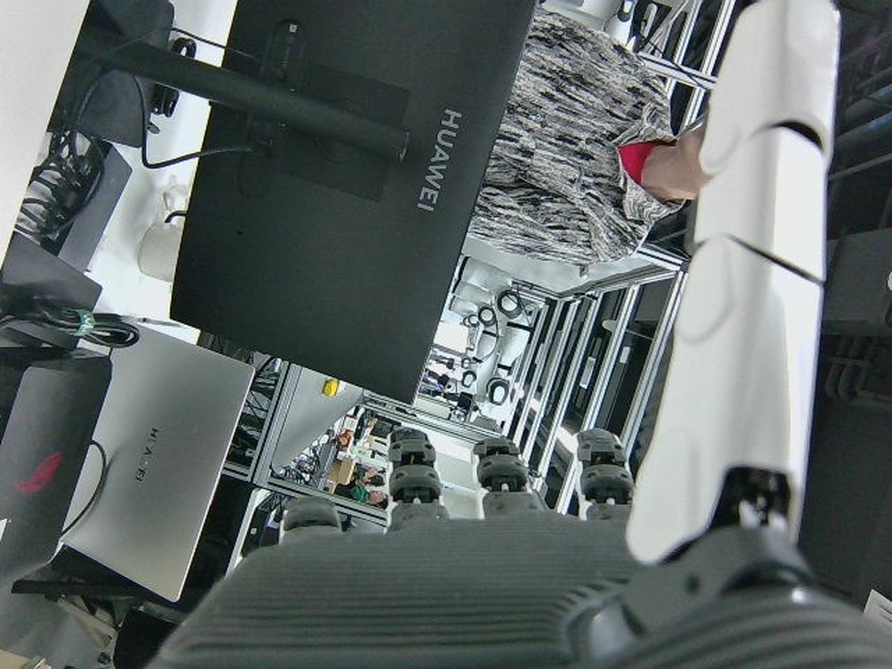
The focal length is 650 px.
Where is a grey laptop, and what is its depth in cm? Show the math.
Pixel: (174, 397)
Edges: (114, 569), (189, 344)
Span in the image = sqrt((189 - 114)^2 + (569 - 344)^2) = 237 px
Actual span: about 30.9 cm
Distance = focal length * actual span / span in the image = 650 * 30.9 / 237 = 84.7 cm
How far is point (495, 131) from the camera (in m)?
0.68
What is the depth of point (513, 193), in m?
1.32
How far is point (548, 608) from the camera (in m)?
0.09
